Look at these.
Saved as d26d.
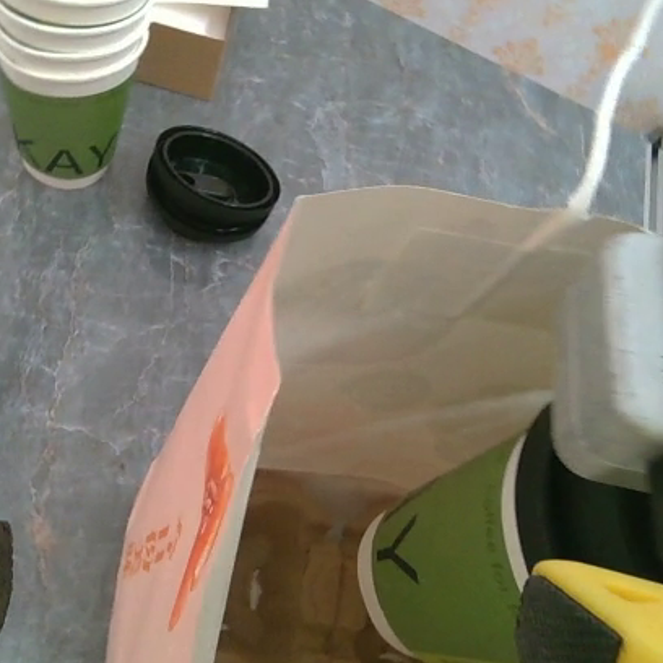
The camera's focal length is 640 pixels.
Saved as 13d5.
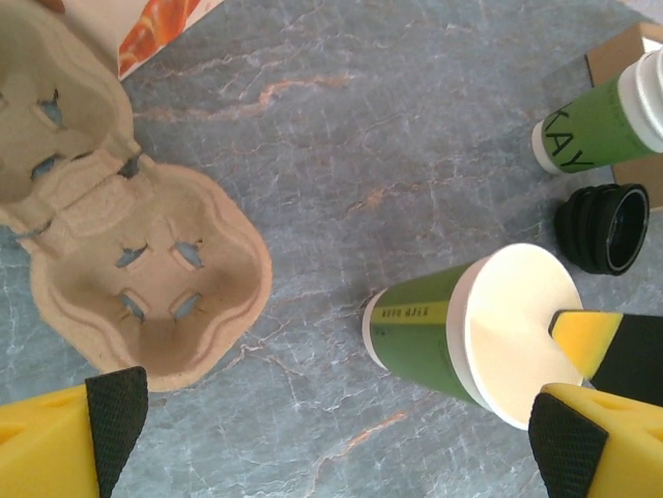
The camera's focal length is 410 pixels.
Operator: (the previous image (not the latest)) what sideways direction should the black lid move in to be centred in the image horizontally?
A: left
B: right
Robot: B
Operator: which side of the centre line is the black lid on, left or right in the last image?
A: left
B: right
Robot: B
